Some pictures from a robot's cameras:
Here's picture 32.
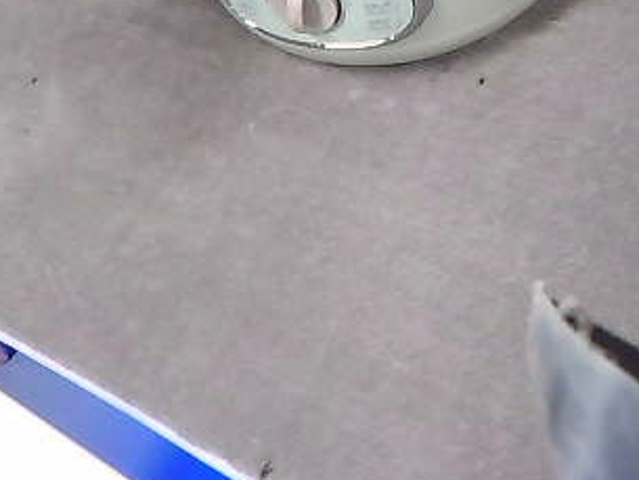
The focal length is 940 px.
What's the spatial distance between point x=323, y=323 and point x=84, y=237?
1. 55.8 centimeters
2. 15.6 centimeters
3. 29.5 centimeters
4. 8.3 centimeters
2. 15.6 centimeters
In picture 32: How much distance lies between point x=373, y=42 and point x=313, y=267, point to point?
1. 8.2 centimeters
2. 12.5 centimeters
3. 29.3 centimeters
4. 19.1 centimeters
2. 12.5 centimeters
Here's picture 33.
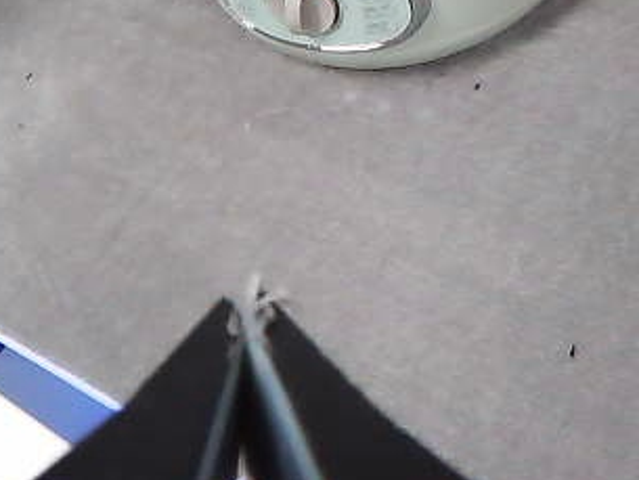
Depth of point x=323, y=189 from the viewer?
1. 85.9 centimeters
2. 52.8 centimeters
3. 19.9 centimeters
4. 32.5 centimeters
2. 52.8 centimeters
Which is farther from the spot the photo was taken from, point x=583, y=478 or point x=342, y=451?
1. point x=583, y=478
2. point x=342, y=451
1. point x=583, y=478
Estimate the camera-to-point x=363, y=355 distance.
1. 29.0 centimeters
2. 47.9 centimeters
2. 47.9 centimeters
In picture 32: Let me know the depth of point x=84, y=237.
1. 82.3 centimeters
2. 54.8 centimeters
2. 54.8 centimeters
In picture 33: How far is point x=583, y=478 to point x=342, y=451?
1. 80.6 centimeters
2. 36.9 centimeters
2. 36.9 centimeters
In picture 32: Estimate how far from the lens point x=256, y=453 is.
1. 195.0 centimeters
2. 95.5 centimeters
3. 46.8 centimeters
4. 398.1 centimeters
3. 46.8 centimeters
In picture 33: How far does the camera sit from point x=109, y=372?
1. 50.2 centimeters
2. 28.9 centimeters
1. 50.2 centimeters
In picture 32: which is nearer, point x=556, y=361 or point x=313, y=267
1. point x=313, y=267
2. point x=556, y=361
2. point x=556, y=361
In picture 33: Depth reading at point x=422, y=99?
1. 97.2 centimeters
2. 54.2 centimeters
2. 54.2 centimeters
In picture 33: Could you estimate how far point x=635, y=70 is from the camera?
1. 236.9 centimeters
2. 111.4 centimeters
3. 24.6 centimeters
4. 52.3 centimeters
4. 52.3 centimeters
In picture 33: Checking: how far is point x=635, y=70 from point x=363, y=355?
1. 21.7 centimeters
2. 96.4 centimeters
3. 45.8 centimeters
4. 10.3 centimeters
1. 21.7 centimeters
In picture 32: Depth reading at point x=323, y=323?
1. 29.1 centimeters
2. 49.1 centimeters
2. 49.1 centimeters
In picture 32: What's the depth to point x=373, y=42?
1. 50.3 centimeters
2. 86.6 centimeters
1. 50.3 centimeters
